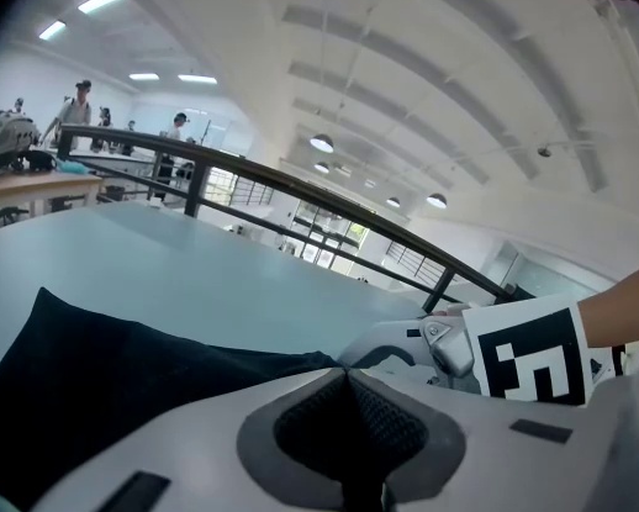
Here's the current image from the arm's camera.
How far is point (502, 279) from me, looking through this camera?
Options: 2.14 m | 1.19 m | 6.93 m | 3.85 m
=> 3.85 m
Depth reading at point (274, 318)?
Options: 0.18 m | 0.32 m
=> 0.32 m
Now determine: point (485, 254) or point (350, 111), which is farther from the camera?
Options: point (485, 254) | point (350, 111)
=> point (350, 111)
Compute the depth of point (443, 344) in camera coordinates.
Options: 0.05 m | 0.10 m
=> 0.10 m
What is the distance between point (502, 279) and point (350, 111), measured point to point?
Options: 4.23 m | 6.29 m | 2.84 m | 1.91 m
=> 6.29 m
